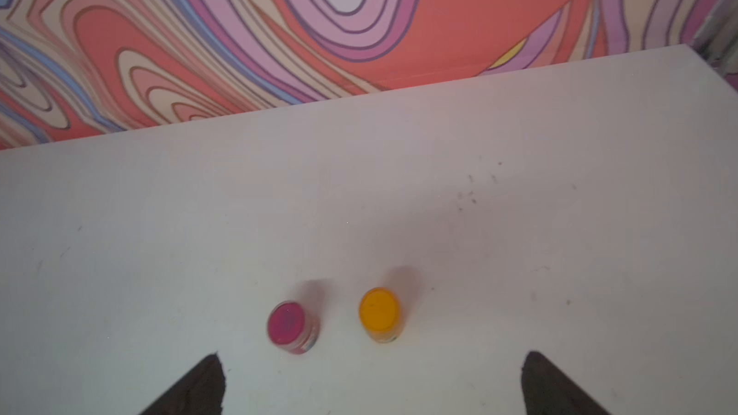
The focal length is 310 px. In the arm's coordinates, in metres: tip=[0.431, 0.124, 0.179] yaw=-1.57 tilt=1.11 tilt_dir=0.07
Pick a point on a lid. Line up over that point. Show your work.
Lid: pixel (379, 306)
Going straight down, the gripper lands at: (407, 412)
Error right in the picture ≈ -0.017 m
Error up in the picture ≈ 0.060 m
Picture right, in the arm's axes = (cos(yaw), sin(yaw)) = (cos(-1.57), sin(-1.57)) = (0.001, -1.000)
Picture up, in the arm's axes = (-sin(yaw), cos(yaw)) = (1.000, 0.001)
Move = error right * picture right + error up * picture up = -0.017 * (0.001, -1.000) + 0.060 * (1.000, 0.001) = (0.060, 0.017) m
Target = tip + move = (0.431, 0.124) + (0.060, 0.017) = (0.491, 0.141) m
Distance to move = sqrt(0.060^2 + 0.017^2) = 0.062 m
Lined up before the move (within 0.02 m)? 0.062 >= 0.02, so no
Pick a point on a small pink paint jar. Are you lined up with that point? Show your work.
Small pink paint jar: pixel (294, 328)
Going straight down, the gripper lands at: (407, 412)
Error right in the picture ≈ -0.083 m
Error up in the picture ≈ 0.048 m
Picture right, in the arm's axes = (cos(yaw), sin(yaw)) = (cos(-1.57), sin(-1.57)) = (0.001, -1.000)
Picture up, in the arm's axes = (-sin(yaw), cos(yaw)) = (1.000, 0.001)
Move = error right * picture right + error up * picture up = -0.083 * (0.001, -1.000) + 0.048 * (1.000, 0.001) = (0.048, 0.083) m
Target = tip + move = (0.431, 0.124) + (0.048, 0.083) = (0.479, 0.207) m
Distance to move = sqrt(0.048^2 + 0.083^2) = 0.096 m
Lined up (within 0.02 m)? 0.096 >= 0.02, so no
